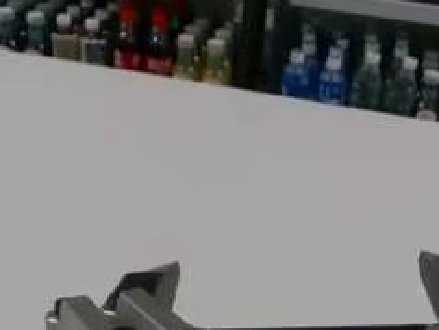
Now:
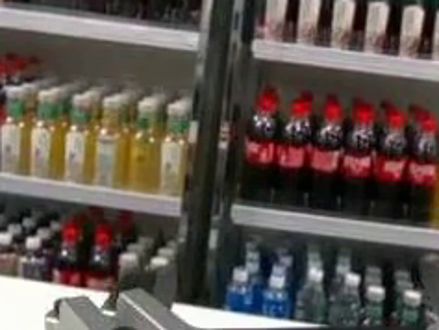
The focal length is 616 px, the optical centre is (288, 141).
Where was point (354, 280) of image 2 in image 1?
[412, 64]
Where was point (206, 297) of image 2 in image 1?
[263, 78]
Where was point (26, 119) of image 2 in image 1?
out of view
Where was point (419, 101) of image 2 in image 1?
out of view
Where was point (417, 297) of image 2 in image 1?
out of view
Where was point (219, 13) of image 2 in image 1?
out of view
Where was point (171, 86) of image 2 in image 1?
out of view
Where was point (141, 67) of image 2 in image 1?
out of view
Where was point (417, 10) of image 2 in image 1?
out of view
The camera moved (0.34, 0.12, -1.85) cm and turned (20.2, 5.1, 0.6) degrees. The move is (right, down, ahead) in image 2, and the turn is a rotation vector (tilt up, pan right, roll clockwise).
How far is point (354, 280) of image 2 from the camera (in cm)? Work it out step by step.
Same point in image 1: (412, 64)
Lens distortion: small
Without the rotation = (412, 64) rotated by (-20.2, -5.1, -0.6) degrees = (357, 283)
Shift in x = 357 − 354 = 3 px, too small to triangulate
Depth by eye ≈ 131.9 cm
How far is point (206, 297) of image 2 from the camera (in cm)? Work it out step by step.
Same point in image 1: (263, 78)
Lens distortion: small
Without the rotation = (263, 78) rotated by (-20.2, -5.1, -0.6) degrees = (206, 300)
Shift in y = 300 − 297 = 3 px, too small to triangulate
Depth by eye ≈ 126.6 cm
